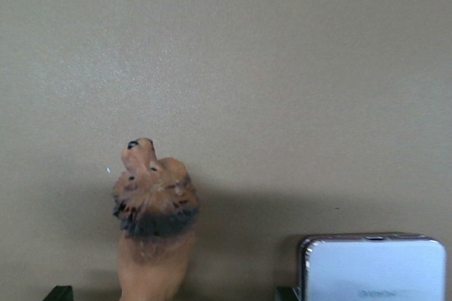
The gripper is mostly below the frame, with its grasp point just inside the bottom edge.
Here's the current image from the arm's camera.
What is the projected distance from the fingertips to the phone along the approach direction? 0.023 m
What side-to-side motion aligns the claw with the phone? right: 0.105 m
